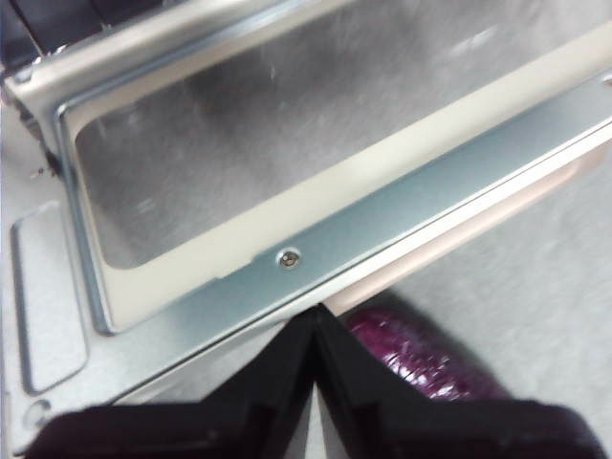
[request] Find the distance between the surface at (592, 386) and the camera. I need it in centimetres.
[reply] 30.4 centimeters
[request] what depth is the surface at (497, 269) at
I need it in centimetres.
[reply] 28.8 centimeters
[request] How far is the surface at (533, 78) located from the surface at (592, 386)? I need it in centimetres.
[reply] 24.6 centimeters
[request] depth from camera for the surface at (93, 87)
I need it in centimetres.
[reply] 22.4 centimeters
[request] Does the surface at (533, 78) sit beyond the 30 centimeters mark from the camera? Return a boolean.
[reply] False
[request] The surface at (360, 273) closer than the surface at (66, 167)? Return a boolean.
[reply] True
